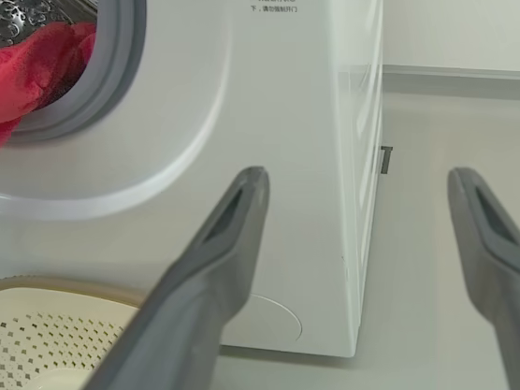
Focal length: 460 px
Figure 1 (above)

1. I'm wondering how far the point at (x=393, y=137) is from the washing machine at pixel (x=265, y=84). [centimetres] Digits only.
62.3
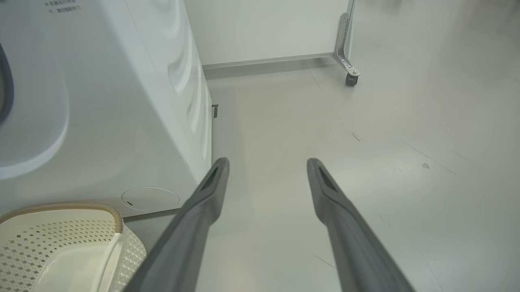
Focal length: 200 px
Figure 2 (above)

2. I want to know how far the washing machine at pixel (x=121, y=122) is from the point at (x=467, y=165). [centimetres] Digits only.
80.4
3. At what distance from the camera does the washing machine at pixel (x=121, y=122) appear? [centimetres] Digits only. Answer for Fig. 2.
26.8
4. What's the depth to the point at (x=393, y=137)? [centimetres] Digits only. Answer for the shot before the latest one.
87.2
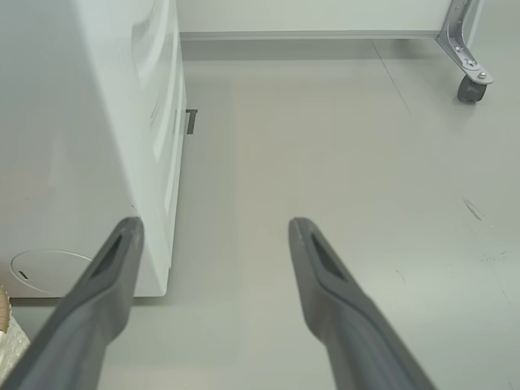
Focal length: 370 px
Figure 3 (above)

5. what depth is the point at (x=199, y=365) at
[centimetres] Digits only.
41.3
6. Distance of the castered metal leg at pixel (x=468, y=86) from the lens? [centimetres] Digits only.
81.2
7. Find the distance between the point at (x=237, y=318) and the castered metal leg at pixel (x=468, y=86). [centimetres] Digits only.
66.7
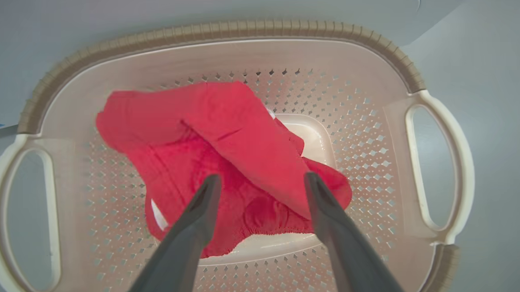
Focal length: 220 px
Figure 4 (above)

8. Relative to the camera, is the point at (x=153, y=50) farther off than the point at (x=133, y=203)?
No.
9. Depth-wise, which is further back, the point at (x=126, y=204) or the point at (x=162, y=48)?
point at (x=126, y=204)
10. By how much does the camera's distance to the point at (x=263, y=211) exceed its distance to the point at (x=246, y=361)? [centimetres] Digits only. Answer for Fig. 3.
17.2
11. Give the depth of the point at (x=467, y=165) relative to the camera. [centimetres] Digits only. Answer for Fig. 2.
52.1
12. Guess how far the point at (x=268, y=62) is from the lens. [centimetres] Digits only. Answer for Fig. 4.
19.8
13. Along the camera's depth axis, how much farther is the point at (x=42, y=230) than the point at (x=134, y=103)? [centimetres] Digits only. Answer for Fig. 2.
12.9
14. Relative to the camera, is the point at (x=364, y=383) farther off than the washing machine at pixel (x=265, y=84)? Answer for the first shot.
Yes.
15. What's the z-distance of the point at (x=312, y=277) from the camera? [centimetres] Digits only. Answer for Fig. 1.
43.1
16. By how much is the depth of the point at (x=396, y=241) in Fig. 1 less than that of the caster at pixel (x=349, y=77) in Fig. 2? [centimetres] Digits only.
12.2
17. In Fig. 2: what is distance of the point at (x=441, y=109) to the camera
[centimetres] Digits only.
67.9
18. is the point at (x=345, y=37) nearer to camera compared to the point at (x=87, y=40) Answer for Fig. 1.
Yes.
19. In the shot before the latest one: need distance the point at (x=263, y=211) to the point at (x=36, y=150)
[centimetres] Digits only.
38.0
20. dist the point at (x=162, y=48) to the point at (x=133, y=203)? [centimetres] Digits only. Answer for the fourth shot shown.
16.2
